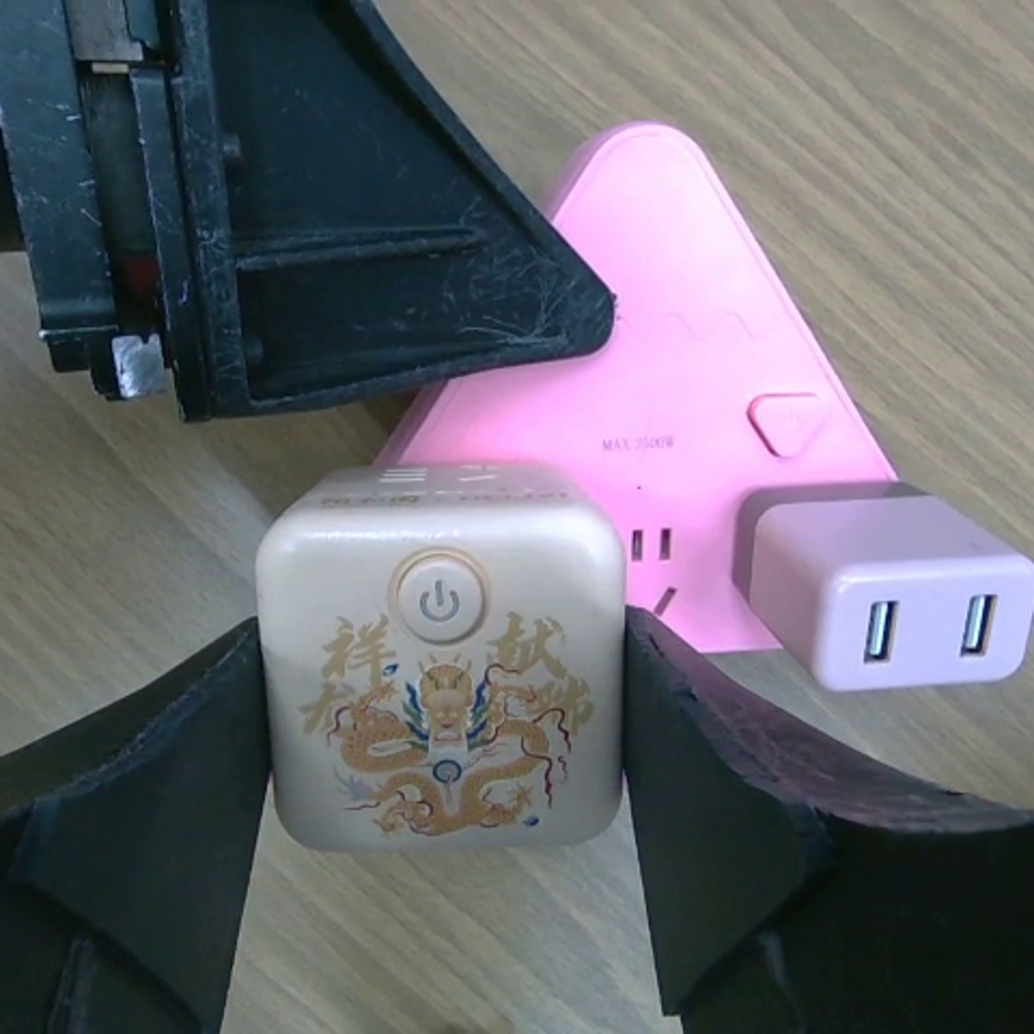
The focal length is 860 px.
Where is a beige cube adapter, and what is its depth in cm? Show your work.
Location: (442, 602)
Edges: (265, 662), (621, 652)
Size in the image = √((621 - 265)² + (662 - 652)²) = 356 px
Real size ≈ 5.4 cm
Distance from the camera = focal length · real size / size in the image = 860 · 5.4 / 356 = 13.0 cm
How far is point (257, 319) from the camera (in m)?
0.122
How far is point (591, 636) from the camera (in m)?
0.128
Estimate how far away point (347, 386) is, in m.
0.128
